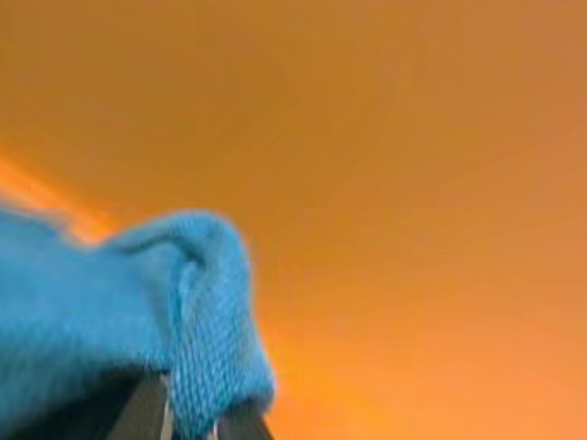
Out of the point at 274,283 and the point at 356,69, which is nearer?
the point at 356,69

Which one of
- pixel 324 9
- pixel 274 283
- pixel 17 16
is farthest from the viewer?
pixel 274 283

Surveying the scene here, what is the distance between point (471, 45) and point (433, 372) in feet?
1.281

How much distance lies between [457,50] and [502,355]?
346 millimetres

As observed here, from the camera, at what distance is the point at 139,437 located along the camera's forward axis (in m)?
0.065

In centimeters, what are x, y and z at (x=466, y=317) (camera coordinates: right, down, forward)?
(17.3, 9.9, 61.5)

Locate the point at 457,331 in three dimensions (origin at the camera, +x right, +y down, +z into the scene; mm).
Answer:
(169, 116, 631)

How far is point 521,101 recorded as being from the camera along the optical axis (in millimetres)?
451

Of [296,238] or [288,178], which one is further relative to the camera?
[296,238]

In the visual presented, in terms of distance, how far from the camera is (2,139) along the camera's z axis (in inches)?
24.80

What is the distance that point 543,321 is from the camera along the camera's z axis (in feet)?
1.943

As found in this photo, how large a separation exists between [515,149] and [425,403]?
0.367 m

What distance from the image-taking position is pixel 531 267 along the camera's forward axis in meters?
0.553

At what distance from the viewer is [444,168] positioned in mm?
509

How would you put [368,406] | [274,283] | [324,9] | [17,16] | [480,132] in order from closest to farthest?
[324,9]
[480,132]
[17,16]
[274,283]
[368,406]

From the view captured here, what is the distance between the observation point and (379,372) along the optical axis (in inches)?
27.82

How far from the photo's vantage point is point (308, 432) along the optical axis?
0.667m

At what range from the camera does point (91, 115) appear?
22.58 inches

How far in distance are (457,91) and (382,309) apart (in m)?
0.269

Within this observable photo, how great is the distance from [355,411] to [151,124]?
0.432 metres

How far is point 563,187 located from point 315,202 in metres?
0.211

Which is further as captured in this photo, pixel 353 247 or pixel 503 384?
pixel 503 384

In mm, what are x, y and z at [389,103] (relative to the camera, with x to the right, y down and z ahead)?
(78, -99, 484)
